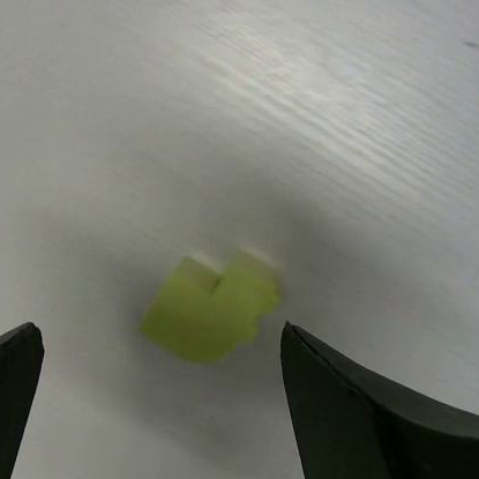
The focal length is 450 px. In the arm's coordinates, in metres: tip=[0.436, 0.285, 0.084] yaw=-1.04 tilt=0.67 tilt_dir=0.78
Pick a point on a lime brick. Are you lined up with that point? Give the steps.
Lime brick: at (211, 309)
Where the gripper would land, going straight down: (181, 304)
Error right in the picture ≈ 0.012 m
Error up in the picture ≈ -0.001 m
Picture right, in the arm's axes = (cos(yaw), sin(yaw)) = (cos(-1.04), sin(-1.04)) = (0.506, -0.862)
Picture up, in the arm's axes = (-sin(yaw), cos(yaw)) = (0.862, 0.506)
Move = error right · picture right + error up · picture up = 0.012 · (0.506, -0.862) + (-0.001) · (0.862, 0.506) = (0.005, -0.011) m
New position = tip + move = (0.436, 0.285) + (0.005, -0.011) = (0.441, 0.274) m
Distance to move = √(0.005² + (-0.011)²) = 0.012 m
Lined up (within 0.02 m)? 0.012 < 0.02, so yes
